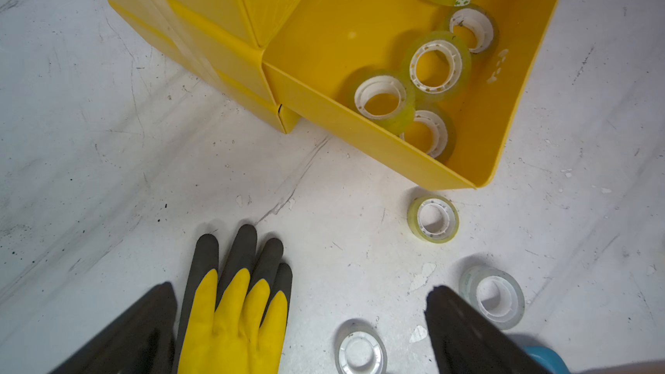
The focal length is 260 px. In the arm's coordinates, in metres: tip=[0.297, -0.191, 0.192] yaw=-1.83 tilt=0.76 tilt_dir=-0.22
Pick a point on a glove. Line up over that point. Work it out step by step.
Glove: pixel (233, 325)
Going straight down, the gripper lands at: (311, 259)
Offset right in the picture ≈ -0.069 m
Offset up in the picture ≈ -0.049 m
Picture right, in the arm's axes = (cos(yaw), sin(yaw)) = (cos(-1.83), sin(-1.83)) = (-0.256, -0.967)
Picture up, in the arm's axes = (-sin(yaw), cos(yaw)) = (0.967, -0.256)
Move = offset right * picture right + offset up * picture up = -0.069 * (-0.256, -0.967) + (-0.049) * (0.967, -0.256) = (-0.030, 0.079) m
Target = tip + move = (0.297, -0.191) + (-0.030, 0.079) = (0.267, -0.112) m
Distance to move = sqrt((-0.030)^2 + 0.079^2) = 0.085 m
Lined up before moving (within 0.02 m)? 0.085 >= 0.02, so no
